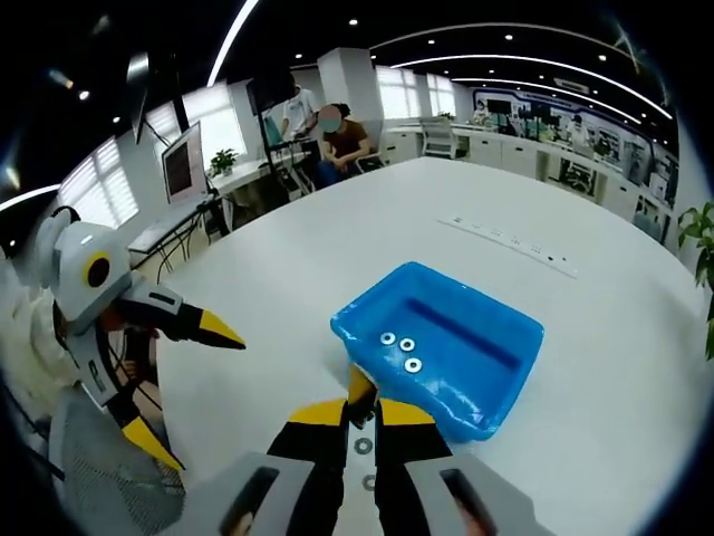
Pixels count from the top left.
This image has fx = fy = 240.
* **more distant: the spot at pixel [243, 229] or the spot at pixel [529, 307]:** spot at pixel [243, 229]
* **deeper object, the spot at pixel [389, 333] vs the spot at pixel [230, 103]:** spot at pixel [230, 103]
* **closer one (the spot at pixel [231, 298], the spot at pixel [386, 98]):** spot at pixel [231, 298]
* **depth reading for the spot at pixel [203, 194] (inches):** 21.0
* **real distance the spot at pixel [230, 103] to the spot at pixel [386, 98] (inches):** 116.6
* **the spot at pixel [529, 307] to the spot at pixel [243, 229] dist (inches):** 25.9
